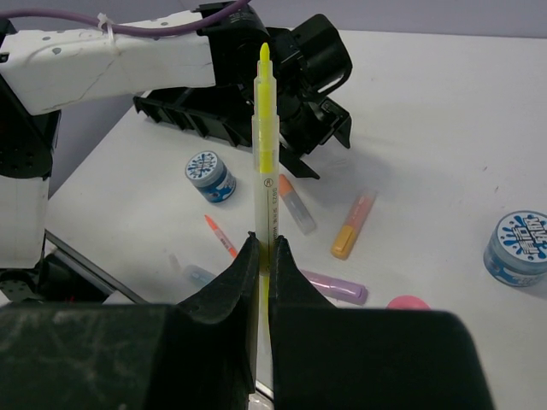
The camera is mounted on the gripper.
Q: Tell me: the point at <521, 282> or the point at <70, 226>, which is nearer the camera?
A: Looking at the point at <521, 282> and the point at <70, 226>, the camera sits closer to the point at <521, 282>.
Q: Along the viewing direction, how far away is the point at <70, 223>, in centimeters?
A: The point at <70, 223> is at a depth of 70 centimetres.
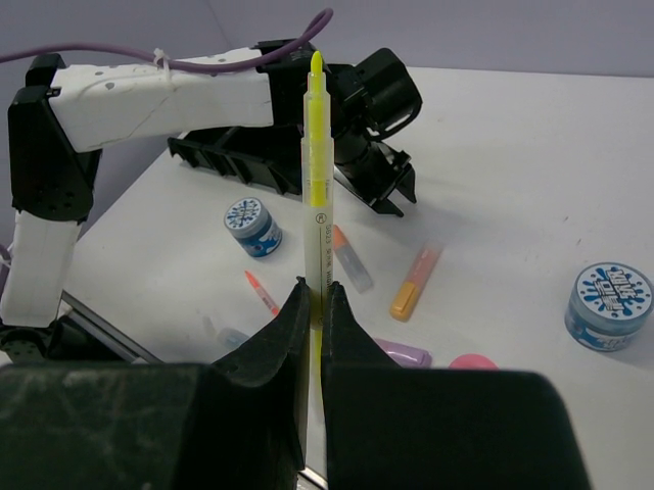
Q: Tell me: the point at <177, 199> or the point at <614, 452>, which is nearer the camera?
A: Looking at the point at <177, 199> and the point at <614, 452>, the camera sits closer to the point at <614, 452>.
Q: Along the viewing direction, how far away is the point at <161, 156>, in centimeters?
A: The point at <161, 156> is at a depth of 90 centimetres.
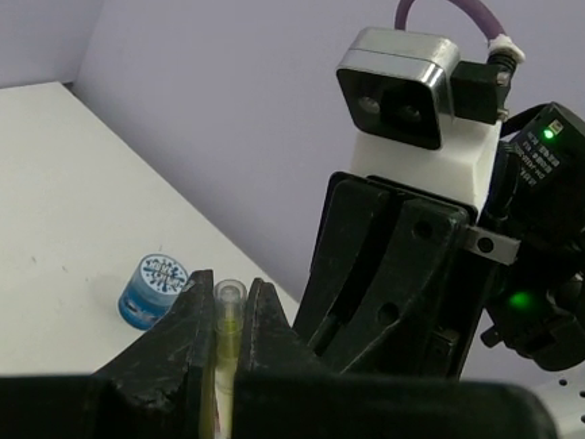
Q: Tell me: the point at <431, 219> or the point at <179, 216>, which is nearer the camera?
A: Looking at the point at <431, 219> and the point at <179, 216>, the camera sits closer to the point at <431, 219>.
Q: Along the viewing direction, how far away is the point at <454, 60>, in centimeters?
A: The point at <454, 60> is at a depth of 20 centimetres.
